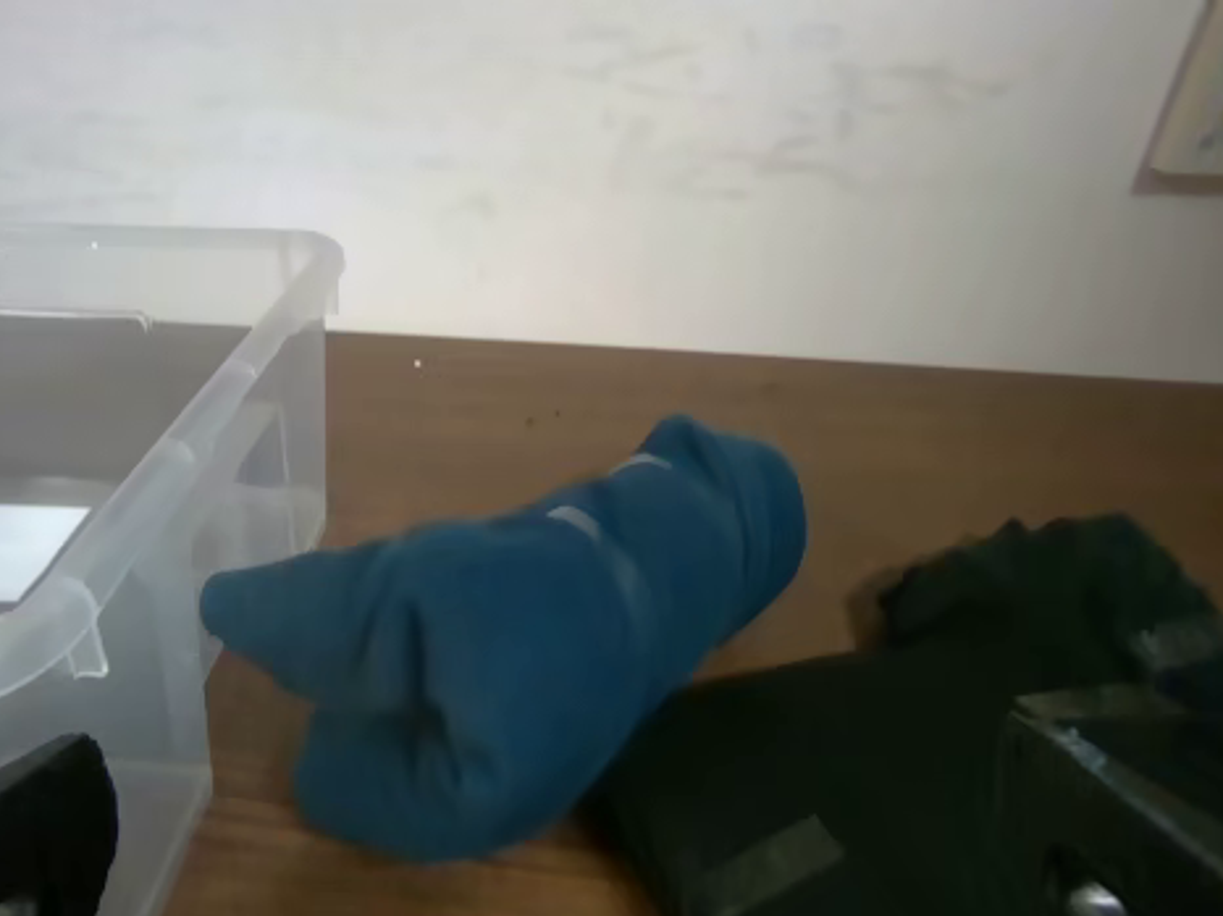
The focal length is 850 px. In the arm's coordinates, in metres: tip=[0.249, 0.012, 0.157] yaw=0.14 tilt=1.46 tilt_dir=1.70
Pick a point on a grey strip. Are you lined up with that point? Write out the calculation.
Grey strip: pixel (796, 851)
Going straight down, the gripper lands: below the image
Offset right in the image: about 0.074 m
Offset up in the image: about 0.071 m
Image right, in the arm's axes = (cos(yaw), sin(yaw)) = (cos(0.14), sin(0.14)) = (0.990, 0.140)
Image up, in the arm's axes = (-sin(yaw), cos(yaw)) = (-0.140, 0.990)
Move = offset right * image right + offset up * image up = 0.074 * (0.990, 0.140) + 0.071 * (-0.140, 0.990) = (0.063, 0.081) m
New position = tip + move = (0.249, 0.012) + (0.063, 0.081) = (0.312, 0.093) m
Distance to move = sqrt(0.063^2 + 0.081^2) = 0.103 m
Lined up (within 0.02 m)? 0.103 >= 0.02, so no
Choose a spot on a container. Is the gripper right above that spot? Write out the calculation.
Container: pixel (9, 408)
Going straight down, the gripper lands: below the image
Offset right in the image: about -0.255 m
Offset up in the image: about 0.319 m
Image right, in the arm's axes = (cos(yaw), sin(yaw)) = (cos(0.14), sin(0.14)) = (0.990, 0.140)
Image up, in the arm's axes = (-sin(yaw), cos(yaw)) = (-0.140, 0.990)
Move = offset right * image right + offset up * image up = -0.255 * (0.990, 0.140) + 0.319 * (-0.140, 0.990) = (-0.297, 0.280) m
New position = tip + move = (0.249, 0.012) + (-0.297, 0.280) = (-0.048, 0.292) m
Distance to move = sqrt((-0.297)^2 + 0.280^2) = 0.408 m
Lined up (within 0.02 m)? 0.408 >= 0.02, so no
